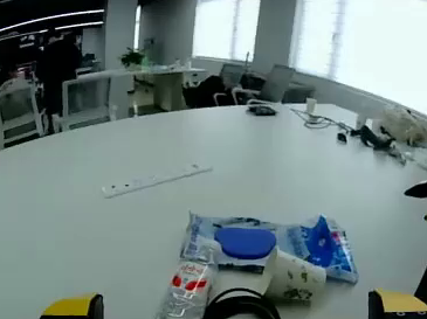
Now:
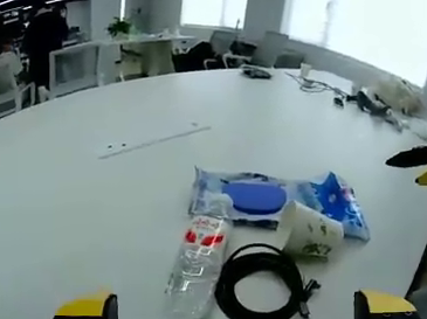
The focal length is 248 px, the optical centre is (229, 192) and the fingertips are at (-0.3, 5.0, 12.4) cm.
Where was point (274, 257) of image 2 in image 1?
[256, 301]
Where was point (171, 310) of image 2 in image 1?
out of view
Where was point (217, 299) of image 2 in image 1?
out of view
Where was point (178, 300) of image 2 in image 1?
out of view
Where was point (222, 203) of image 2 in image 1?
[211, 250]
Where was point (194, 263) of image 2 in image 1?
[178, 305]
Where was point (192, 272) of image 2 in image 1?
[174, 313]
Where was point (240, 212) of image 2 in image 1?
[229, 256]
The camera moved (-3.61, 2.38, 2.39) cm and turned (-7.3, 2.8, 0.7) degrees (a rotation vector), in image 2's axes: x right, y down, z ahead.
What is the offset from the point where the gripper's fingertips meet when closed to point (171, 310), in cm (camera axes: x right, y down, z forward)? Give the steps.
Same point in image 1: out of view, so can't triangulate
Depth ≈ 25.9 cm
Right of the camera ≈ -6.7 cm
Down from the camera ≈ 13.6 cm
Offset = (right, down, depth) − fingertips = (-6.7, 13.6, 25.9) − (-0.3, 5.0, 12.4) = (-6.4, 8.6, 13.5) cm
If I closed now, would that point be between the fingertips? no
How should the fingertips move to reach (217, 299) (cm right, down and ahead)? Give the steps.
Same point in image 1: out of view, so can't triangulate
Depth ≈ 27.3 cm
Right of the camera ≈ -1.5 cm
Down from the camera ≈ 12.6 cm
Offset = (right, down, depth) − fingertips = (-1.5, 12.6, 27.3) − (-0.3, 5.0, 12.4) = (-1.2, 7.6, 14.9) cm
If I closed now, would that point be between the fingertips? no
